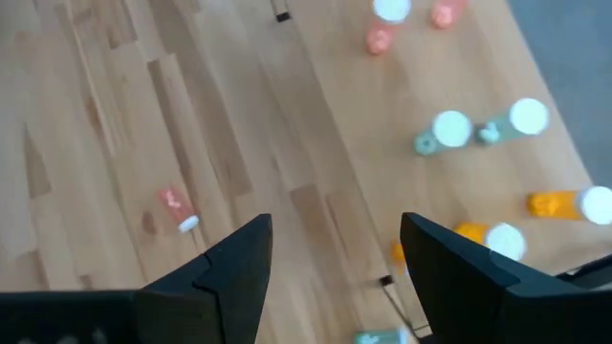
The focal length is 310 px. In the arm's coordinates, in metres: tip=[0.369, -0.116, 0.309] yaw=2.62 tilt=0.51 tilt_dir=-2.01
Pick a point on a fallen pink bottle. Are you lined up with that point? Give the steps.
Fallen pink bottle: at (177, 209)
Where the gripper would land: (331, 219)
Offset right in the image ≈ -0.212 m
Offset up in the image ≈ 0.011 m
Image right, in the arm's axes = (cos(yaw), sin(yaw)) = (cos(2.62), sin(2.62)) = (-0.867, 0.498)
Image up, in the arm's axes = (-sin(yaw), cos(yaw)) = (-0.498, -0.867)
Move = offset right × image right + offset up × image up = -0.212 × (-0.867, 0.498) + 0.011 × (-0.498, -0.867) = (0.178, -0.115) m
New position = tip + move = (0.369, -0.116) + (0.178, -0.115) = (0.547, -0.231) m
Distance to move = √(0.178² + (-0.115)²) = 0.212 m
Lined up (within 0.02 m)? 0.212 ≥ 0.02, so no
